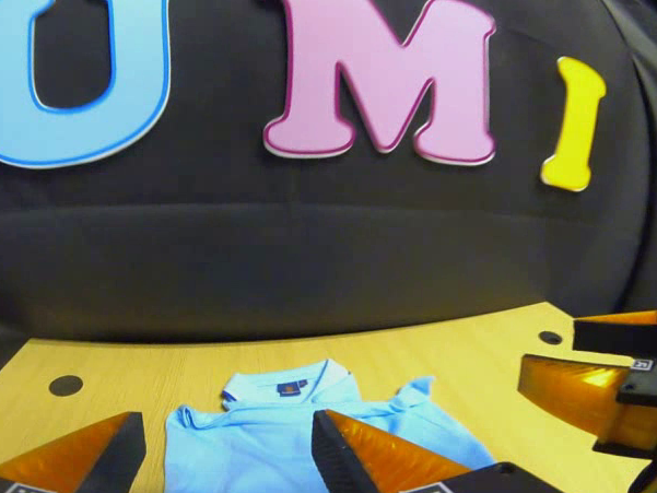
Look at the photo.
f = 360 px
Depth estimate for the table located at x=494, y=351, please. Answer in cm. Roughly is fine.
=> Close to 52 centimeters.
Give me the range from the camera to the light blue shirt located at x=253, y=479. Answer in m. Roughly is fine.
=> About 0.27 meters from the camera.
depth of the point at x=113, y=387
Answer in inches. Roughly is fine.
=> Looks like 14 inches.
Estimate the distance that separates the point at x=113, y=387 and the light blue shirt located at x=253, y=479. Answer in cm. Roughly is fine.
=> approx 24 centimeters
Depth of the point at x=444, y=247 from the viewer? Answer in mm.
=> It's 527 millimeters away.
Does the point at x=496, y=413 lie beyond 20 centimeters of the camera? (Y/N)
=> Y
